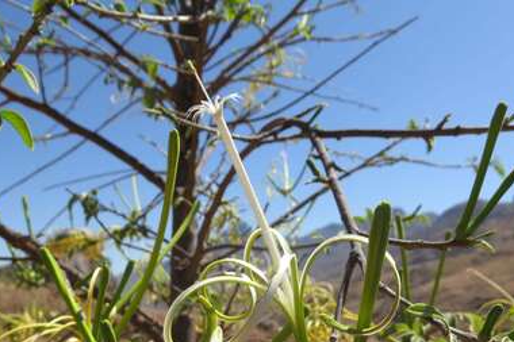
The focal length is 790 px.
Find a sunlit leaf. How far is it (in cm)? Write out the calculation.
Position in the image: (18, 126)
Opposite edges: (4, 110), (34, 145)
Apparent size = √((34 - 4)² + (145 - 110)²) = 46 px
True size ≈ 1.9 cm
Depth = focal length × true size / apparent size = 790 × 1.9 / 46 = 32.6 cm
